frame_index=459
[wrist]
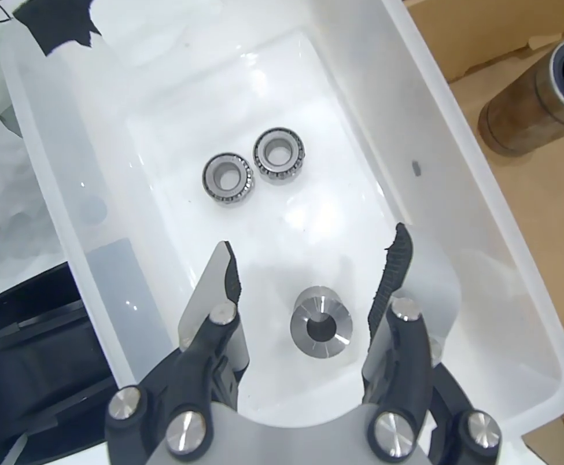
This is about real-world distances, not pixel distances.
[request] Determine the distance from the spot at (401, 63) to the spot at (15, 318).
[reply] 81.8 cm.
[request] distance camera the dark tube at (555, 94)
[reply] 13.6 cm.
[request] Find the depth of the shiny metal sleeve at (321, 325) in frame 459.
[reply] 16.1 cm.
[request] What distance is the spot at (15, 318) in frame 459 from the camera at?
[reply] 58.4 cm.
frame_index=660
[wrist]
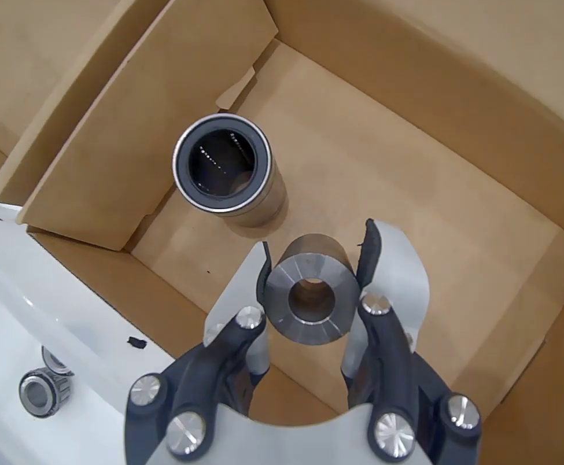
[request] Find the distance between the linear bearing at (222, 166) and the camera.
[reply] 16.4 cm.
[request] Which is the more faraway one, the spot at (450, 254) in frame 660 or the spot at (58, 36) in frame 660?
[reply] The spot at (58, 36) in frame 660.
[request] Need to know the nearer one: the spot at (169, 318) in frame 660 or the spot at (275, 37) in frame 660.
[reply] The spot at (169, 318) in frame 660.
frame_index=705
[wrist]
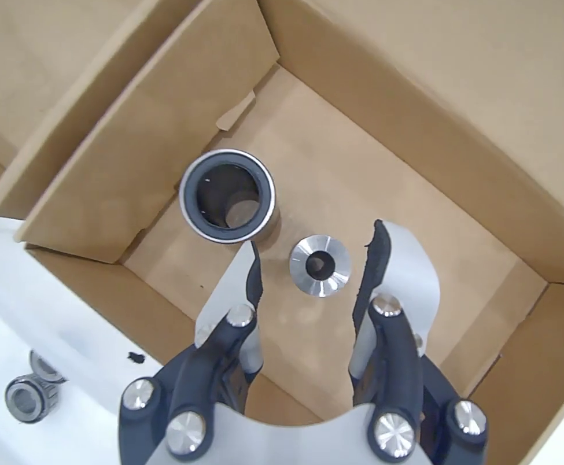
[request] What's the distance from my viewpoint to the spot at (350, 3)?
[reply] 14.2 cm.
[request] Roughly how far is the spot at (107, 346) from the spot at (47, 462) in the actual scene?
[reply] 12.1 cm.
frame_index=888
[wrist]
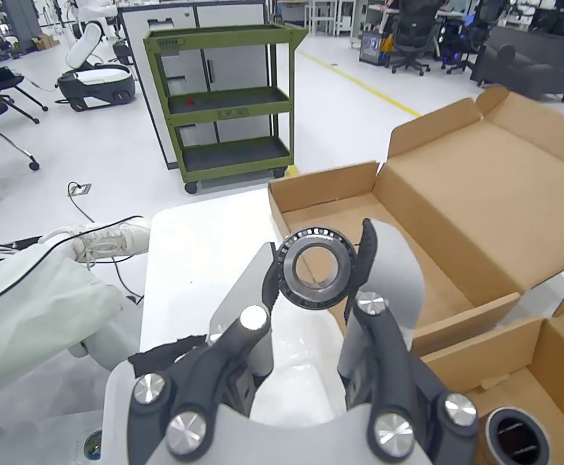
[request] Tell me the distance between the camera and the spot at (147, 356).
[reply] 23.1 cm.
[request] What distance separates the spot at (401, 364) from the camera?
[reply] 6.7 cm.
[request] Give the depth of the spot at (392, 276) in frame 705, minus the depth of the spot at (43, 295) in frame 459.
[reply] -46.7 cm.
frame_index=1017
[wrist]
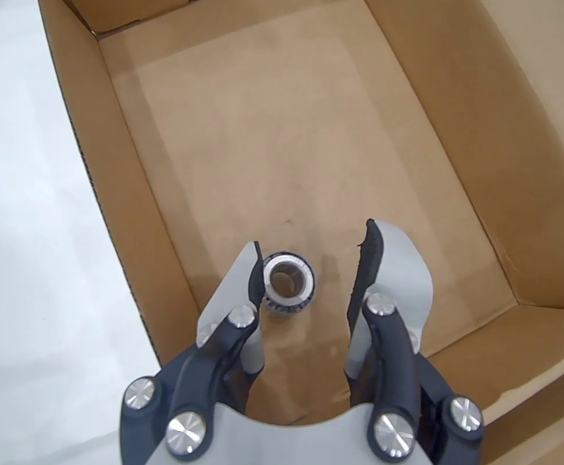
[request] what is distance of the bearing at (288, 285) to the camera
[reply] 17.6 cm.
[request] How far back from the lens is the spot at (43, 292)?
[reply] 18.4 cm.
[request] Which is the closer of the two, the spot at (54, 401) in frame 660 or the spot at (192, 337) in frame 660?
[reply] The spot at (192, 337) in frame 660.
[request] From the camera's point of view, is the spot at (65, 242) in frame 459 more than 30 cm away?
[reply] No.
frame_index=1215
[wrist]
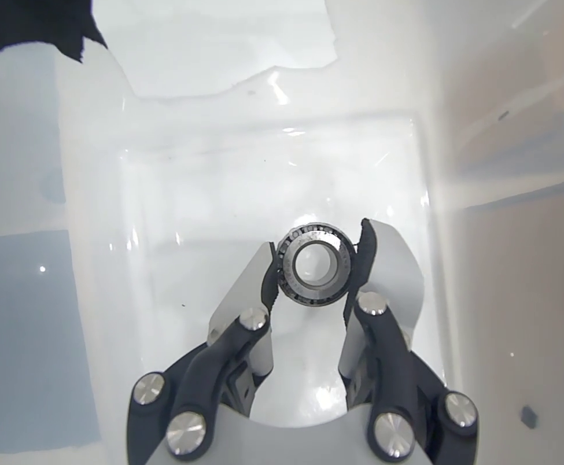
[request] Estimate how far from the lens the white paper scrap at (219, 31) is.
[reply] 8.7 cm.
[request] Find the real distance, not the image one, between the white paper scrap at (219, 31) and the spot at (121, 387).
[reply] 17.4 cm.
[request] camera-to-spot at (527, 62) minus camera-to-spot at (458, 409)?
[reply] 2.3 cm.
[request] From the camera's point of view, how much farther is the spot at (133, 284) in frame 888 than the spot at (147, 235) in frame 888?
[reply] 49.3 cm.
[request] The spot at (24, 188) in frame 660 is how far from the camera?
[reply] 16.9 cm.
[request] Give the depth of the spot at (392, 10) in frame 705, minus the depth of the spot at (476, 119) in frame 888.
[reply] -32.2 cm.
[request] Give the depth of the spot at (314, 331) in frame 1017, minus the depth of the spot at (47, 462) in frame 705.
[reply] -4.5 cm.
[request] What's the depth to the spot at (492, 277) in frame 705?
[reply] 20.4 cm.
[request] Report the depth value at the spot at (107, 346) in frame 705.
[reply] 21.8 cm.
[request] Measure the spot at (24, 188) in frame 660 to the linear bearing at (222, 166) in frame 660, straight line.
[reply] 12.1 cm.
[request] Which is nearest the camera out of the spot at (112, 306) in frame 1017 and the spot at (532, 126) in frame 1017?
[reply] The spot at (532, 126) in frame 1017.
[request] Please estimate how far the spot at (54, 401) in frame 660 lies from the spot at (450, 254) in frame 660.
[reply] 31.3 cm.
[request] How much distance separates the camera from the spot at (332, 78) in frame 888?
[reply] 295.7 cm.
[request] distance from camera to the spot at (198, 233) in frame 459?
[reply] 22.4 cm.
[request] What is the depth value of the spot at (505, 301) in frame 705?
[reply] 20.3 cm.
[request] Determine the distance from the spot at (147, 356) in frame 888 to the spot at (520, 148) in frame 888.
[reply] 55.5 cm.
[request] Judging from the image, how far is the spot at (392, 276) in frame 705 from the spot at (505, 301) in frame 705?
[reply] 18.5 cm.
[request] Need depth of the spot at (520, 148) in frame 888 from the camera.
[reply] 38.6 cm.
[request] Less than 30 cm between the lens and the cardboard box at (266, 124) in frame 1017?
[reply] Yes.
